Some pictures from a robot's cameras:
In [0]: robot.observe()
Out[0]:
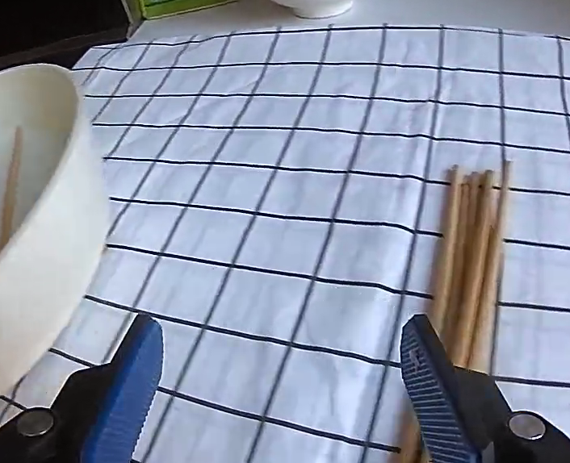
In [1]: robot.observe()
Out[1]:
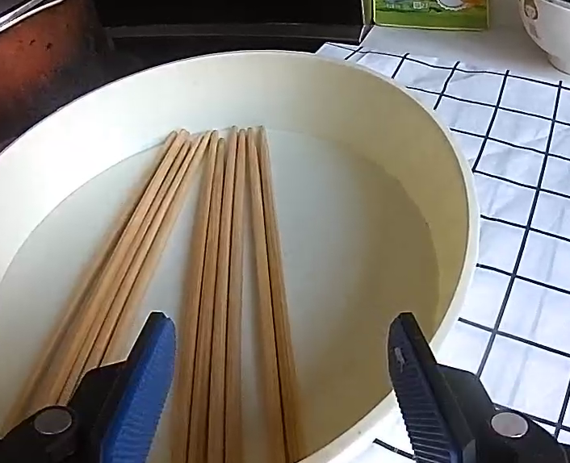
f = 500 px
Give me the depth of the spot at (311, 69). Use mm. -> 296 millimeters.
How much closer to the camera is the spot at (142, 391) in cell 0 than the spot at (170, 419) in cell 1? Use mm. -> 101 millimeters.
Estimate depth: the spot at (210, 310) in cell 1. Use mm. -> 240 millimeters.
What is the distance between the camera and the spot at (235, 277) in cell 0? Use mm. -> 262 millimeters.
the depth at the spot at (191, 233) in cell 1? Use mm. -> 282 millimeters.
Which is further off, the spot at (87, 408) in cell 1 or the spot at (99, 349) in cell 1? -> The spot at (99, 349) in cell 1.
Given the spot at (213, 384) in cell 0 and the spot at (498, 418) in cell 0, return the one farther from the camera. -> The spot at (213, 384) in cell 0.
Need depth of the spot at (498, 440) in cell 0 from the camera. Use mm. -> 72 millimeters.
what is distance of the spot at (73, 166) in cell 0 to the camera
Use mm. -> 236 millimeters.
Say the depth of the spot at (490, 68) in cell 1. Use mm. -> 380 millimeters.
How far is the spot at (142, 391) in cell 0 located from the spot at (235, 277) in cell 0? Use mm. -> 159 millimeters.
